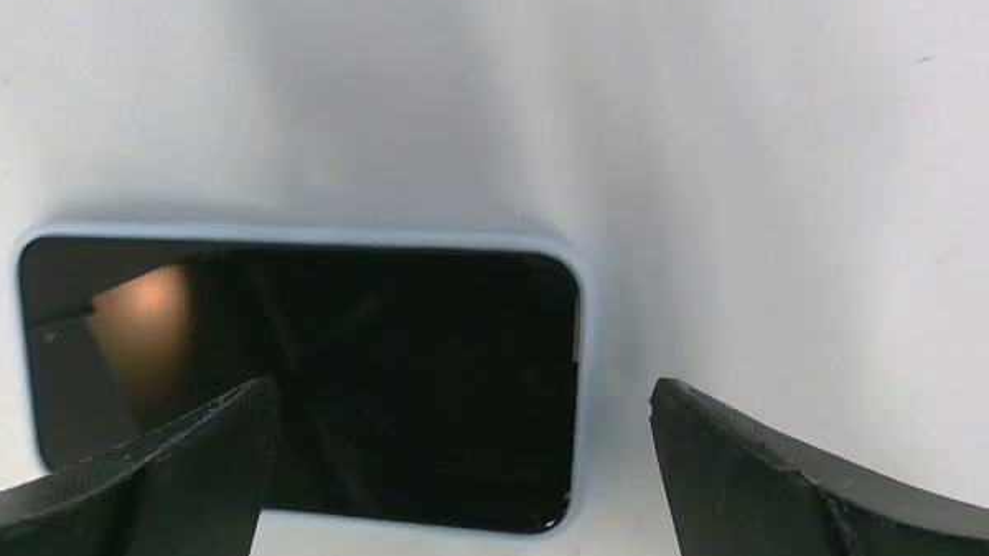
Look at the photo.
1. What forward advance puts the fingertips level with the phone at (307,381)?
0.4 inches.
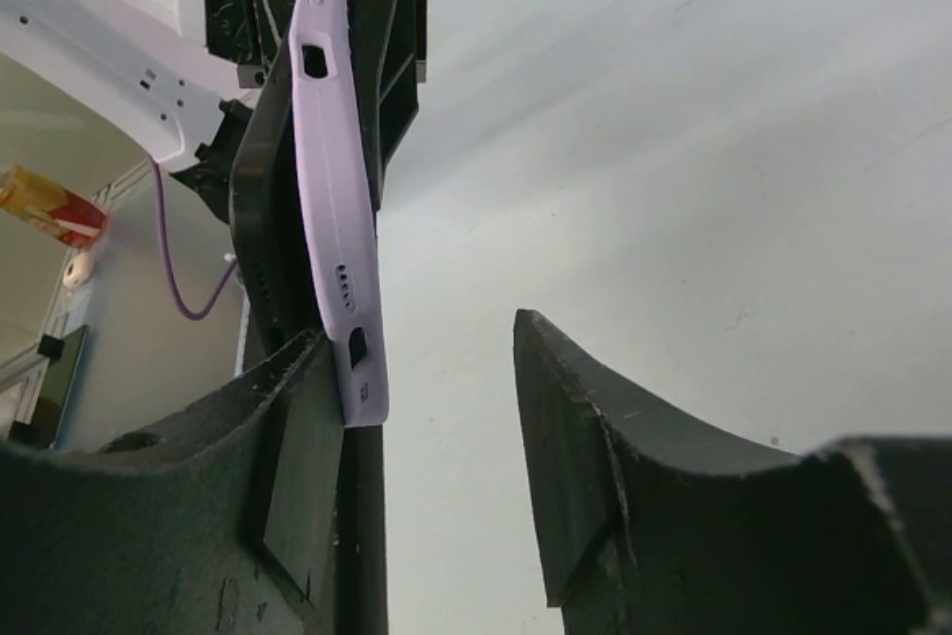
2. What forward advance puts the fingertips level with the case at (334,175)?
0.5 inches.
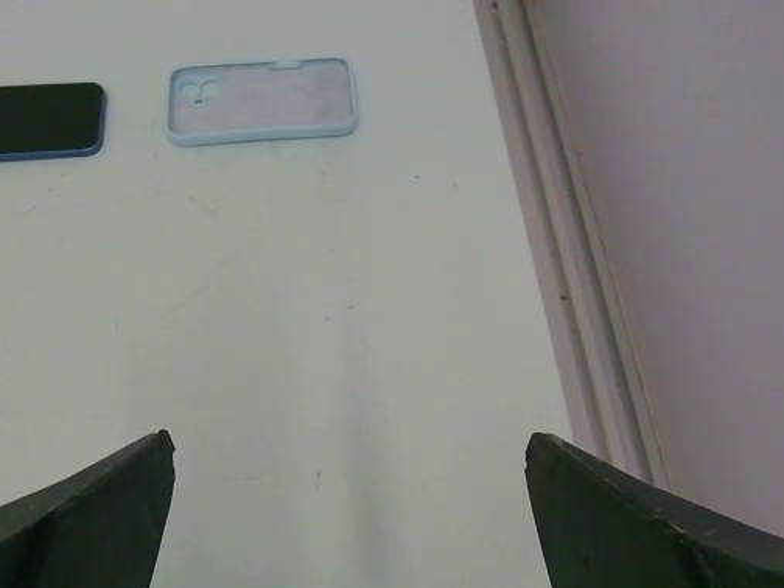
3. What forward advance puts the fingertips level with the raised rail at (565,251)?
10.8 inches.
